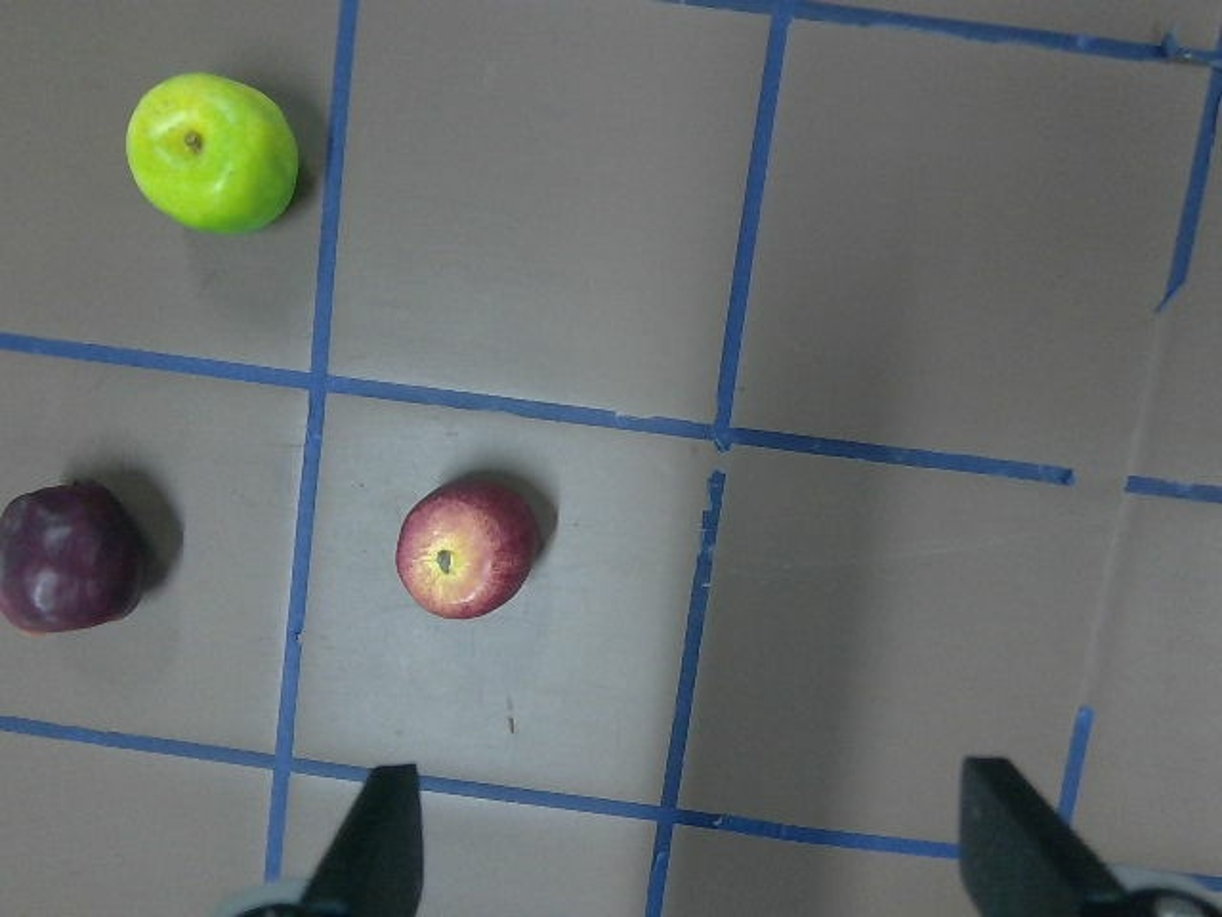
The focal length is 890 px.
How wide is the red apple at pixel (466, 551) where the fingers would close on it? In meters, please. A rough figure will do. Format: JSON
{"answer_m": 0.08}

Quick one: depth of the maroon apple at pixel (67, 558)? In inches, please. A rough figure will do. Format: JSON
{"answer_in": 19}

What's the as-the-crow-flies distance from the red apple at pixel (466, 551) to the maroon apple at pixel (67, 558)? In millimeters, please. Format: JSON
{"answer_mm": 216}

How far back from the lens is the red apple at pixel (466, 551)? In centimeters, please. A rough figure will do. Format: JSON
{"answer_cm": 47}

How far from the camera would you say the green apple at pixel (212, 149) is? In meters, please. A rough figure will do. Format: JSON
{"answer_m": 0.44}

